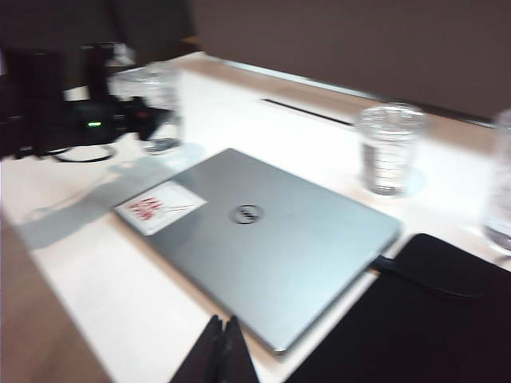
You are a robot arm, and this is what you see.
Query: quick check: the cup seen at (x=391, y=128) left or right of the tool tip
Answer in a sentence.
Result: The side of the gripper that the cup seen at (x=391, y=128) is on is the right.
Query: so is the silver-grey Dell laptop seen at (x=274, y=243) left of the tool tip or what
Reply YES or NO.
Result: NO
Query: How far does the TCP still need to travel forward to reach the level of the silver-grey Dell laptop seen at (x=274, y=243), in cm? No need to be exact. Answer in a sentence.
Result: Looking down the gripper's axis, the fingertips are behind the silver-grey Dell laptop seen at (x=274, y=243) by 27 cm.
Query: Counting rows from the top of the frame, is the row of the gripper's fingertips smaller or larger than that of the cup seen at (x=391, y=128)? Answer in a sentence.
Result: The row number is larger for the gripper's fingertips.
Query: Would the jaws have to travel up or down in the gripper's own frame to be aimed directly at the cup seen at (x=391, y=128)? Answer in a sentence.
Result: In the end effector's frame, the vertical direction toward the cup seen at (x=391, y=128) is down.
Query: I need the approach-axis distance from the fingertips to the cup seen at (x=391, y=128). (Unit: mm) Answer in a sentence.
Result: Counting only the direction the gripper points, the cup seen at (x=391, y=128) is ahead of the jaw tips by 380 mm.
